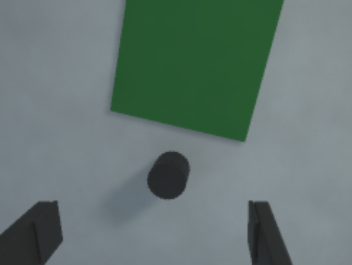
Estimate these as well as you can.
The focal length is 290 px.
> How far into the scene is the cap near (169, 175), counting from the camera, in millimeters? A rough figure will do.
Approx. 190 mm.
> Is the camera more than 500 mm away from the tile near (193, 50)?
Nope.
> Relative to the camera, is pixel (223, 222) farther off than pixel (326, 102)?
Yep.
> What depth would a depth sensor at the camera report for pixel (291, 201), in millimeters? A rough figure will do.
Approx. 206 mm.
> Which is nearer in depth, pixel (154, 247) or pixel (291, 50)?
Pixel (291, 50).
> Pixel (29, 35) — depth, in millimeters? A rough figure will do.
Approx. 204 mm.
